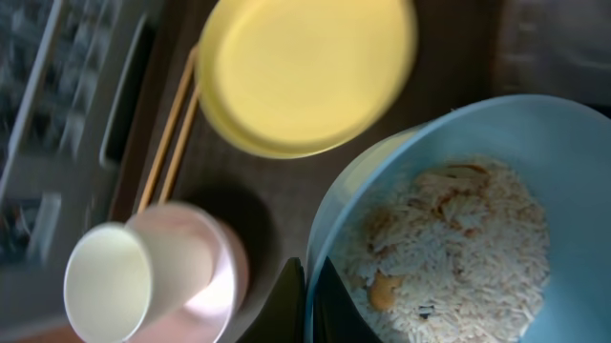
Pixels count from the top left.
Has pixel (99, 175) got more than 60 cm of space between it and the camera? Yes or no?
no
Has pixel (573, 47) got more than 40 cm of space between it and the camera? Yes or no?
no
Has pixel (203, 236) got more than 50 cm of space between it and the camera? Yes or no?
no
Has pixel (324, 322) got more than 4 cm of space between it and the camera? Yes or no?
yes
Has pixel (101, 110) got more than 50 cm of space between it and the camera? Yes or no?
no
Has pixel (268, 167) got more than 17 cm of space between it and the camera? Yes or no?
yes
